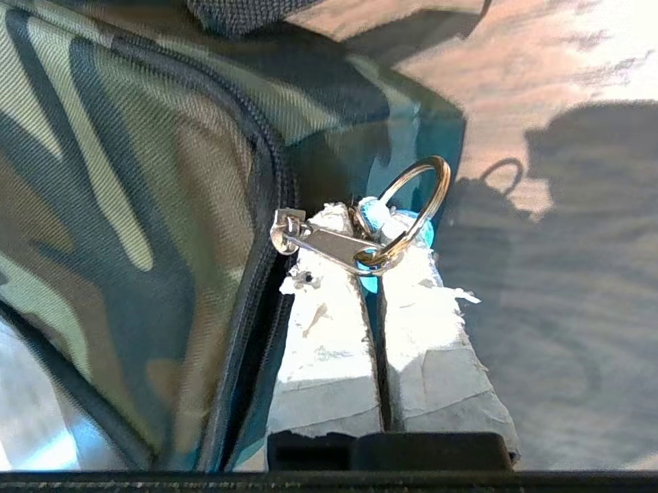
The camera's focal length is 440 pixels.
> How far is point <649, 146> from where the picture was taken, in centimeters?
21
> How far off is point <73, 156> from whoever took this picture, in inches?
7
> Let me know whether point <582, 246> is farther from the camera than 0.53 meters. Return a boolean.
False
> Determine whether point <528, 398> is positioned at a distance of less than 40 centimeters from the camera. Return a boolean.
True
